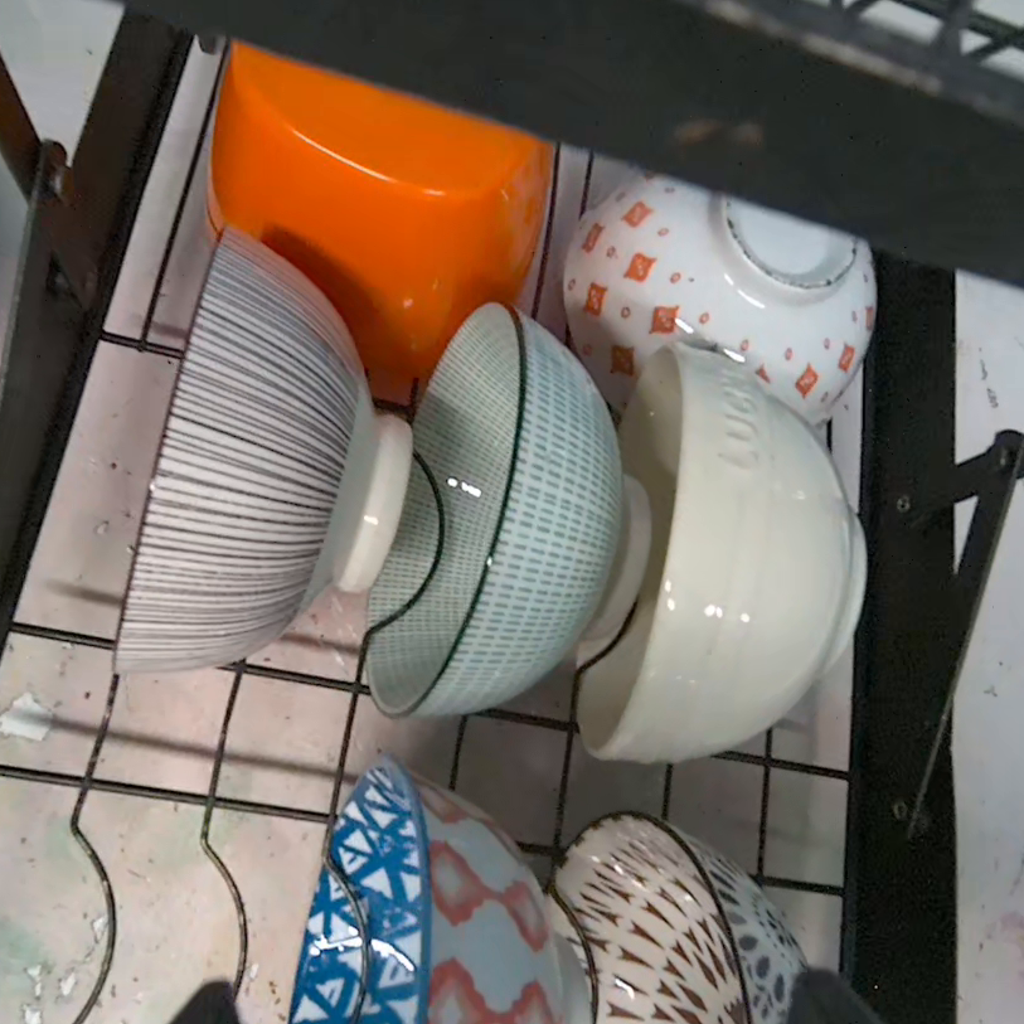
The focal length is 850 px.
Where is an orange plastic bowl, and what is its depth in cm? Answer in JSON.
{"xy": [397, 197], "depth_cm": 22.4}
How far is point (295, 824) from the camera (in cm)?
27.6
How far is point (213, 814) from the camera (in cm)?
27.2
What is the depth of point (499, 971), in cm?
17.5
